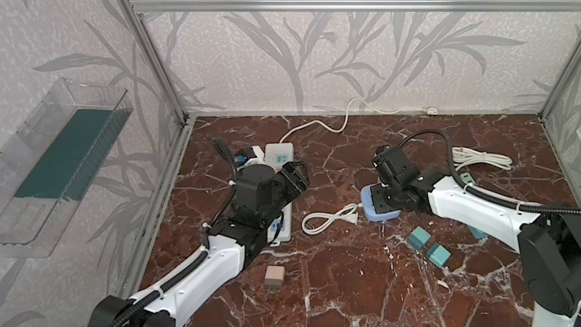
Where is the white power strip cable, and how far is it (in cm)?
(431, 111), 125.9 cm
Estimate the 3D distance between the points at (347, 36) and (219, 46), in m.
0.366
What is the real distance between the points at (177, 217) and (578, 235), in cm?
91.2
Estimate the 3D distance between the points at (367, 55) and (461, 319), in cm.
74.0
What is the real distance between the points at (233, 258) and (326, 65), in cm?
71.0
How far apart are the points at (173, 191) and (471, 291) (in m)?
0.825
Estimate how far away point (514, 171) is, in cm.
111.2
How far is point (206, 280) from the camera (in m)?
0.533
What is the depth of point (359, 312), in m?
0.856
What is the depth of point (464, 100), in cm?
126.6
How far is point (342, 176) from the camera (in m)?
1.095
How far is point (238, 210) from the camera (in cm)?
66.9
